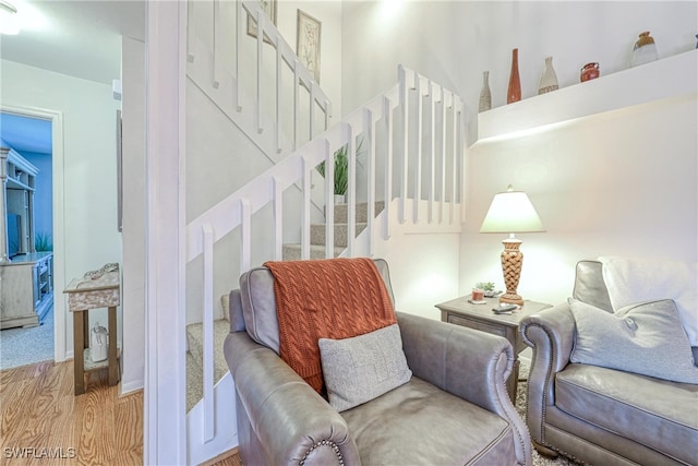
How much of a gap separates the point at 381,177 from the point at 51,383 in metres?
3.12

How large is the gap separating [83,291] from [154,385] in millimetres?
1215

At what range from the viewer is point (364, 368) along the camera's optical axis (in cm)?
109

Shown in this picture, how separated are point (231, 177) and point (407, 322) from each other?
1.72 m

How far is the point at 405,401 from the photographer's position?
3.48 feet

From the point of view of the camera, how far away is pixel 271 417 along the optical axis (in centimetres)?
74

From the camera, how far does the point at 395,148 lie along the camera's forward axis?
10.6ft

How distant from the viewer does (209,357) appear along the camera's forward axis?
1.39 meters

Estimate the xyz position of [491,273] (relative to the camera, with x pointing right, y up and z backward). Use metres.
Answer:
(1.11, -0.31, -2.41)

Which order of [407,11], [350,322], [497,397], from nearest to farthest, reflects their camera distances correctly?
[497,397], [350,322], [407,11]

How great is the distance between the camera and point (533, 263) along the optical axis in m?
2.21

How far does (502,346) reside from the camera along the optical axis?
107 cm

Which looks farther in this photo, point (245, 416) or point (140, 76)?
point (140, 76)

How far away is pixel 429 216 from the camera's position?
2.21m

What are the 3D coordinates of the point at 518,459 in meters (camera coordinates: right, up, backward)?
(0.52, -0.70, -0.96)

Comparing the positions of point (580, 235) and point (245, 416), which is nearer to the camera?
point (245, 416)

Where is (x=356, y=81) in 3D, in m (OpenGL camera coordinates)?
(0.08, 1.78, -3.63)

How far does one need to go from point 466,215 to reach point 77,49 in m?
3.12

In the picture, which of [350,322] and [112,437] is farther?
[112,437]

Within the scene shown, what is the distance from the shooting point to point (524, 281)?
7.45 feet

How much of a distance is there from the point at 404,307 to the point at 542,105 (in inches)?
62.1

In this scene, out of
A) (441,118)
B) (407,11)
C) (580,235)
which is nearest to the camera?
(580,235)

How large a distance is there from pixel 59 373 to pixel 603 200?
12.6ft
